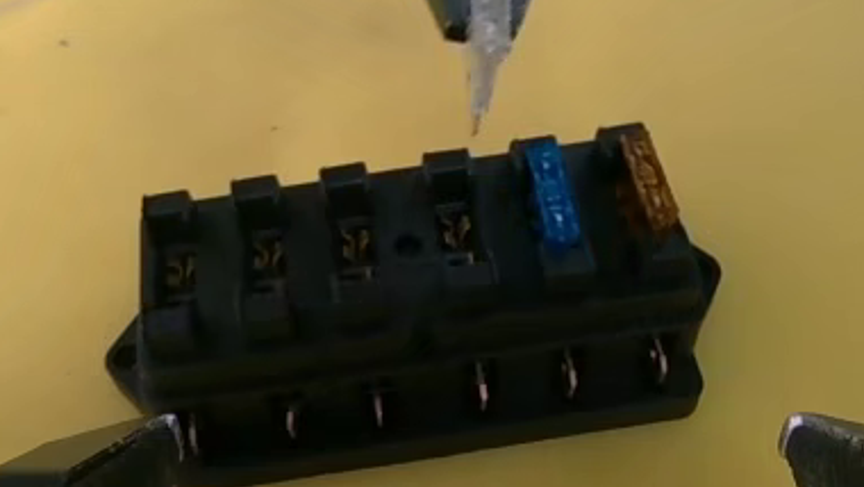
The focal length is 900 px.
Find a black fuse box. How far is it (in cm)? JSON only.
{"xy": [349, 319], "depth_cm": 13.5}
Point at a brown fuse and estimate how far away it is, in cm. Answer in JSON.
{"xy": [649, 203], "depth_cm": 13.9}
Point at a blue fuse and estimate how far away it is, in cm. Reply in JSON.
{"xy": [558, 215], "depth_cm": 13.9}
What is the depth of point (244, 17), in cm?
22.1
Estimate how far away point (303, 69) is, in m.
0.209
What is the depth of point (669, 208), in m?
0.137
